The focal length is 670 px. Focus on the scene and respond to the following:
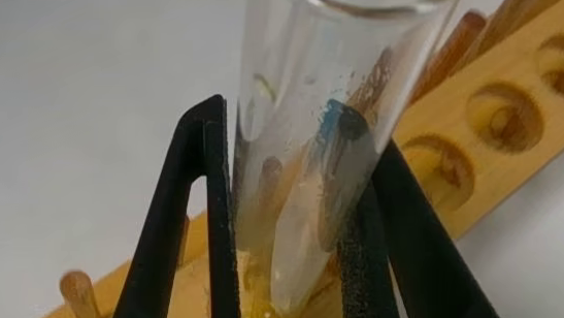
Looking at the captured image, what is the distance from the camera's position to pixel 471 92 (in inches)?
7.44

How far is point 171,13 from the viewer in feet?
0.98

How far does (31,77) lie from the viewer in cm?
27.2

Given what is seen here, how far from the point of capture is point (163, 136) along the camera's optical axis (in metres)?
0.27

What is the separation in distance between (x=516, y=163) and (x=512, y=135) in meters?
0.01

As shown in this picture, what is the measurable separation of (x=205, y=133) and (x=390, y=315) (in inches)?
1.92

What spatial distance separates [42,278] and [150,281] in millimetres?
167

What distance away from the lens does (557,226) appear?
0.922ft

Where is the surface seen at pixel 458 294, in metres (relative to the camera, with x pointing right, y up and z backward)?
(0.022, -0.017, -0.087)

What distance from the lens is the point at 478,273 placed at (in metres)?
0.27

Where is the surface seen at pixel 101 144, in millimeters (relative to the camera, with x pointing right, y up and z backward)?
(-73, 6, -264)

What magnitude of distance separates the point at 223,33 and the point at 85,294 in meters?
0.16

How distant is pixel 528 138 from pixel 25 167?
181mm

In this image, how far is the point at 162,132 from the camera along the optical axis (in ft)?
0.89

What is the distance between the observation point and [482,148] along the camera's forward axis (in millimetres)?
185

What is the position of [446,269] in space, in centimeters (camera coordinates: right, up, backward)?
(2.2, -1.5, -9.1)

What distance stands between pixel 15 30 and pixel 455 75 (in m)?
0.19

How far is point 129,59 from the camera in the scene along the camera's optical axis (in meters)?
0.28
